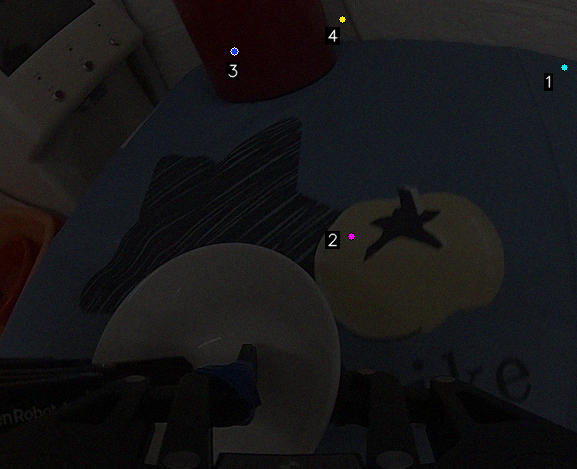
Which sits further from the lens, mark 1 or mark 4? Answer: Mark 4.
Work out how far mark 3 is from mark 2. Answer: Roughly 220 mm.
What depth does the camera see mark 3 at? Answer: Roughly 311 mm.
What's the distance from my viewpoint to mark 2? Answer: Roughly 211 mm.
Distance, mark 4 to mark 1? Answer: Roughly 253 mm.
